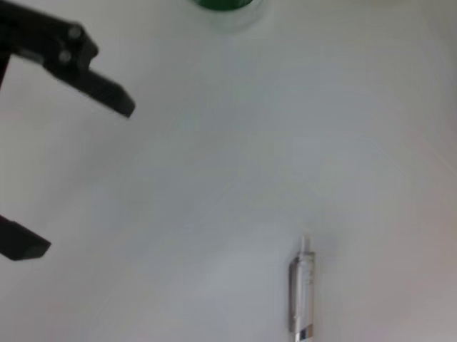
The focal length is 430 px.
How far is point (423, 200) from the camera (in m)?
0.27
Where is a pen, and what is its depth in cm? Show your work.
Position in the image: (302, 291)
Endpoints: (288, 288), (313, 288)
Size in pixels = 313 - 288 = 25 px
Physical size: about 1.5 cm
Depth = focal length * physical size / size in pixels = 430 * 1.5 / 25 = 25.8 cm
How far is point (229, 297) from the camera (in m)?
0.27
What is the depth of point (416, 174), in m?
0.27
